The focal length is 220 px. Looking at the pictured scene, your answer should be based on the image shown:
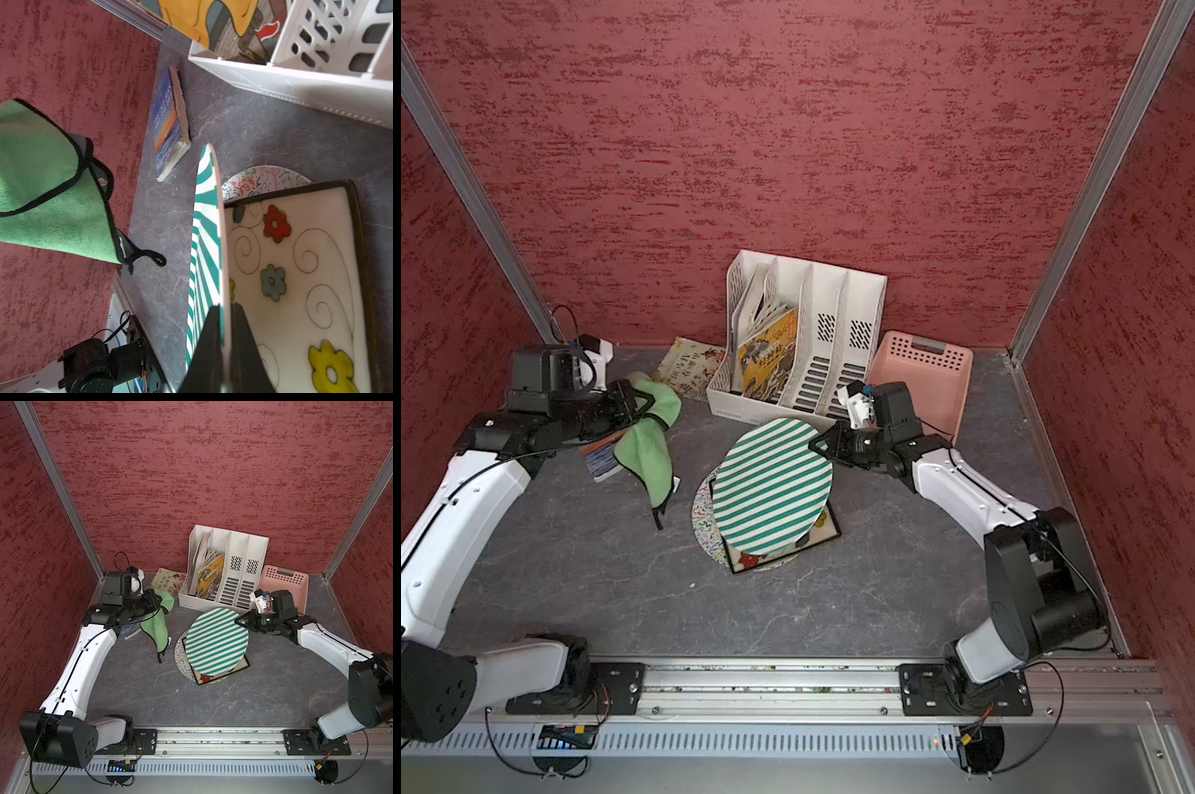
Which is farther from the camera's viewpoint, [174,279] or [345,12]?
[174,279]

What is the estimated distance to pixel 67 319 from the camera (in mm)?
753

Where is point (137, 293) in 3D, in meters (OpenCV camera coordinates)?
(-0.153, 0.240, 0.615)

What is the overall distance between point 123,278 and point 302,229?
0.64 metres

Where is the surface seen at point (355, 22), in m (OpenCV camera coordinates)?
(0.150, -0.153, 0.188)

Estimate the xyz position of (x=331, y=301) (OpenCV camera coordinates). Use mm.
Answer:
(112, 82, 172)

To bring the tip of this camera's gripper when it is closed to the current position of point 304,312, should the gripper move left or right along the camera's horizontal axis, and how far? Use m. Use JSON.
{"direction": "right", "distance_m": 0.086}

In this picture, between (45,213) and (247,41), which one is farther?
(45,213)

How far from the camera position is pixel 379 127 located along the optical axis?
176 millimetres

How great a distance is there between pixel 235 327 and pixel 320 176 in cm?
19.3

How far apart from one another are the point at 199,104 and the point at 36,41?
1.479ft

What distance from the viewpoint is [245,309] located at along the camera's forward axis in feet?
0.84

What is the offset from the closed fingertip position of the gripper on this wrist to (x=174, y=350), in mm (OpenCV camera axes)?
(-52, 222, 335)

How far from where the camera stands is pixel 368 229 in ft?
0.58

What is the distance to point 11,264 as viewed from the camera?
2.126 ft

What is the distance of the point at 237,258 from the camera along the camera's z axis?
0.903 ft

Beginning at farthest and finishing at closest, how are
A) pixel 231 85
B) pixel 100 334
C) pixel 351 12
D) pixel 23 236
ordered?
pixel 100 334
pixel 231 85
pixel 23 236
pixel 351 12

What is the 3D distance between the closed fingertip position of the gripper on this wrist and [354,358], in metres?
0.14

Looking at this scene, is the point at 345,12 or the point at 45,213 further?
the point at 45,213

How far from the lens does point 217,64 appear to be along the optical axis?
0.807 feet

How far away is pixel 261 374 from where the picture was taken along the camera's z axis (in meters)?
0.06

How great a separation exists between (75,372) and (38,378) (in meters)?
0.06

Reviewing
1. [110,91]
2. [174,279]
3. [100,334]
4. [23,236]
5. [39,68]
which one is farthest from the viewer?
[100,334]

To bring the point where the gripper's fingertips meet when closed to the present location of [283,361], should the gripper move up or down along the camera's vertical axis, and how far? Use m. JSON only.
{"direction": "down", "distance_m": 0.099}

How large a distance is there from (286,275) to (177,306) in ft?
0.94

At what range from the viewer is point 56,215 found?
293 millimetres

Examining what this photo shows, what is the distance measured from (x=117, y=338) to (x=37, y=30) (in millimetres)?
749
